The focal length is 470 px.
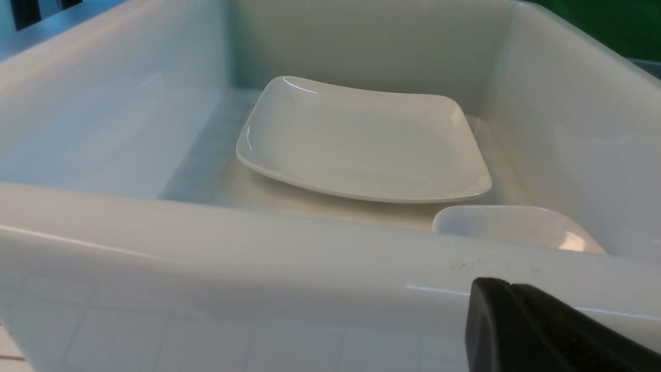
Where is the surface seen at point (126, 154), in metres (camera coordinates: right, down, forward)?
(-0.145, -0.026, 0.329)

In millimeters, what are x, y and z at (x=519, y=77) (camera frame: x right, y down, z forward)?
(202, -123, 506)

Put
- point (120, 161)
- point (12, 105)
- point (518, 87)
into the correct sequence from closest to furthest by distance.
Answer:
point (12, 105)
point (120, 161)
point (518, 87)

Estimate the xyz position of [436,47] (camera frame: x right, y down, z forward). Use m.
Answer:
(0.123, -0.172, 0.555)

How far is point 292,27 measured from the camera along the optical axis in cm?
54.7

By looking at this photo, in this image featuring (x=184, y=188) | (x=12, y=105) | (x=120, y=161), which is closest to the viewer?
(x=12, y=105)

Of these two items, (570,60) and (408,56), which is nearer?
(570,60)

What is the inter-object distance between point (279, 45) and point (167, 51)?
20.2 centimetres

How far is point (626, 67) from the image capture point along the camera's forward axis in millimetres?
353

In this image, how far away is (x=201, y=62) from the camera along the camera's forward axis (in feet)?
1.52

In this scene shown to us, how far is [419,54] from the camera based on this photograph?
560mm

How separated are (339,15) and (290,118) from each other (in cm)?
13.2

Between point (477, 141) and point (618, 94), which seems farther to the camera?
point (477, 141)

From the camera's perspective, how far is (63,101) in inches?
9.96

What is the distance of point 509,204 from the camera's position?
435 mm

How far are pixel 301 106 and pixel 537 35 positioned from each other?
26.7 cm

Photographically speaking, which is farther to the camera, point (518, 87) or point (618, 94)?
point (518, 87)

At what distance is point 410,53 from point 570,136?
0.750 ft

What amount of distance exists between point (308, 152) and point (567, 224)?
0.24m

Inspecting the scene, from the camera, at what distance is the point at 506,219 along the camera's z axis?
1.220 ft

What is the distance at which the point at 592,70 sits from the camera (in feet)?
1.25

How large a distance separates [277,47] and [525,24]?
0.28 m

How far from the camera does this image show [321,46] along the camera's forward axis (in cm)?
55.7
